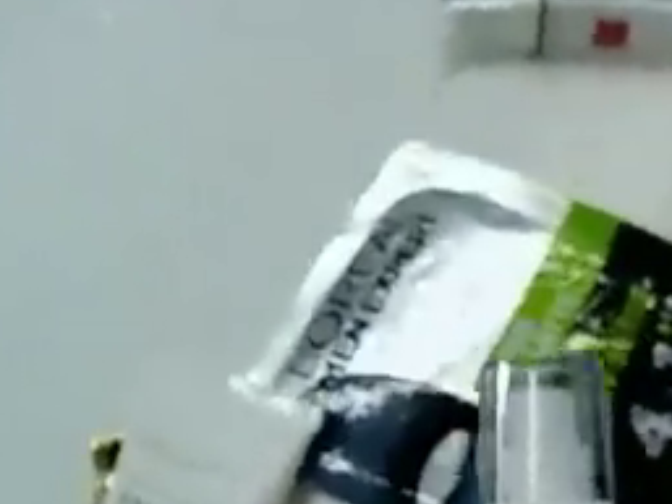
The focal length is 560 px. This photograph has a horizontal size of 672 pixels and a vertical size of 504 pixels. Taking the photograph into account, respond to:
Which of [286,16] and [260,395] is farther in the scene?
[286,16]

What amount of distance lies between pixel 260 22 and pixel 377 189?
0.489ft

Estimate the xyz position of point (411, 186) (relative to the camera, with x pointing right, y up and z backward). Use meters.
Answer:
(0.025, 0.023, -0.192)

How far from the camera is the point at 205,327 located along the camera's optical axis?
18.3cm

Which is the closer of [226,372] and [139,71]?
[226,372]

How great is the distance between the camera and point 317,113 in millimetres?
227

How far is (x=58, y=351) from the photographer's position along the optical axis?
7.77 inches

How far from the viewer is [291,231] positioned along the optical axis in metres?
0.195

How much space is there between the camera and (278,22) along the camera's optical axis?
278 millimetres

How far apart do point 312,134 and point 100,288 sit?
100mm

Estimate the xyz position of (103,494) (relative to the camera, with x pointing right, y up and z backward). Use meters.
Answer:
(-0.082, -0.070, -0.160)

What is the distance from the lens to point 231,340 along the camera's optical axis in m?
0.177

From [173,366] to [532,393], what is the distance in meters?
0.120

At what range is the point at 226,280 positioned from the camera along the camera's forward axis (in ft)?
0.626

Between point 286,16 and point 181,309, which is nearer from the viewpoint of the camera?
point 181,309

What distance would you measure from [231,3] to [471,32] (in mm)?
157

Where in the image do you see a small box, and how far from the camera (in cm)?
[576, 16], 20.3 cm

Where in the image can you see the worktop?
(32, 288)

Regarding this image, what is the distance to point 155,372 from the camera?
17.9cm
